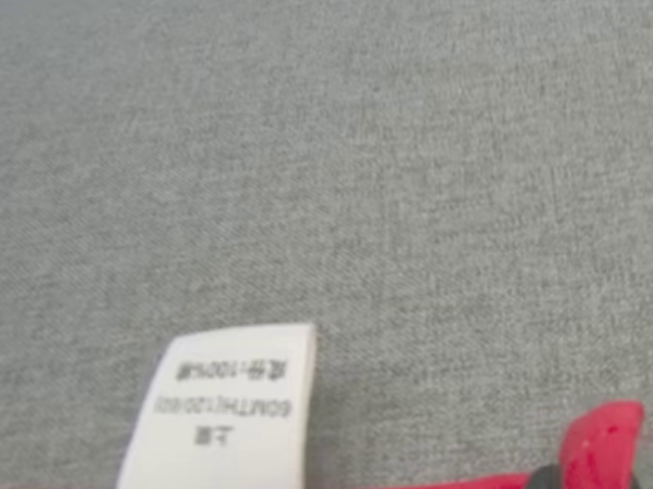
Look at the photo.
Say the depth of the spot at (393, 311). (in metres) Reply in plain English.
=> Somewhere near 0.127 m.
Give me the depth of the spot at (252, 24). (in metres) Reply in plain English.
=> Its depth is about 0.209 m.
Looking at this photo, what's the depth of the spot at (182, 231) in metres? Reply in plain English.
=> Estimated at 0.158 m.
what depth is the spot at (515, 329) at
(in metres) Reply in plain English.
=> It's roughly 0.116 m from the lens.
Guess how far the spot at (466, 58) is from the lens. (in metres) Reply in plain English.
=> Approximately 0.173 m.
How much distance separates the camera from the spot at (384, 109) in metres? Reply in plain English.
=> It's roughly 0.167 m from the lens.
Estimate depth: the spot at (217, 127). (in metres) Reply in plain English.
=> I'd estimate 0.179 m.
